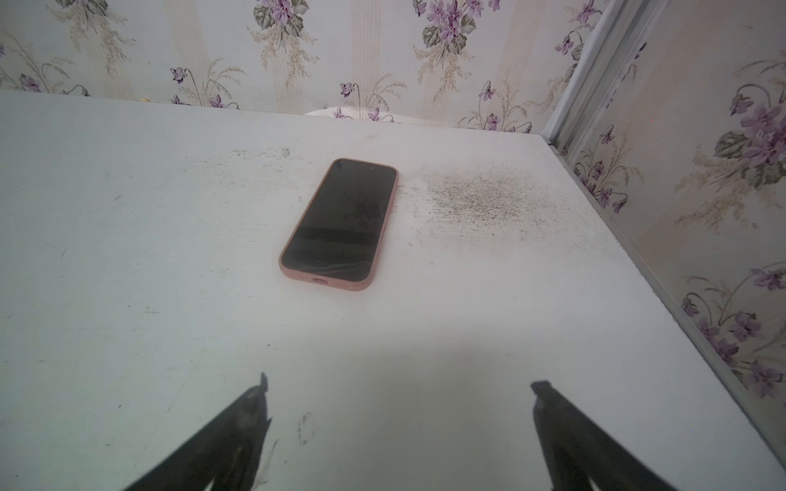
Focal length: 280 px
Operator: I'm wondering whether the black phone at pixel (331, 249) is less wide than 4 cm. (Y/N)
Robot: N.
